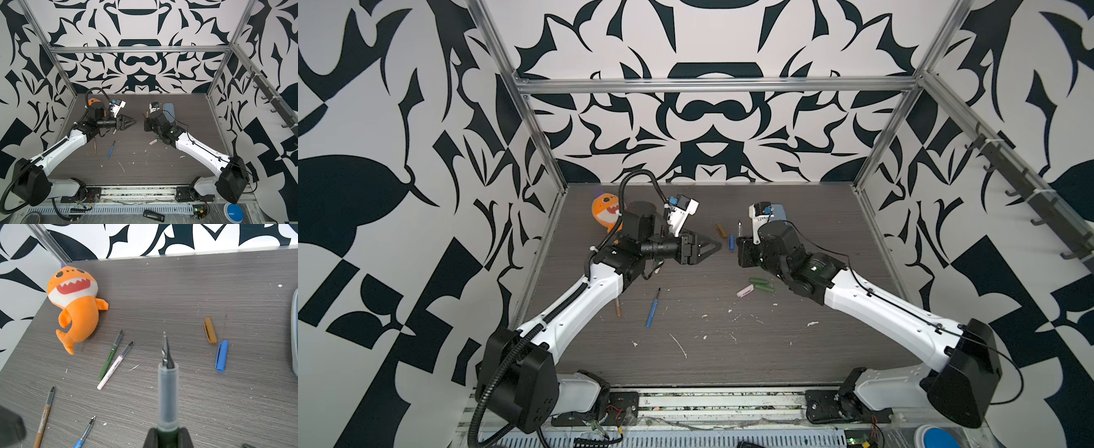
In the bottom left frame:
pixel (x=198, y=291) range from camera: 417 mm.
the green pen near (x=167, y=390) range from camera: 82 mm.
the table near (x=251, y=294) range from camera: 356 mm.
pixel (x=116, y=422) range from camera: 345 mm.
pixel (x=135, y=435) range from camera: 320 mm.
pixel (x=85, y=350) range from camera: 467 mm.
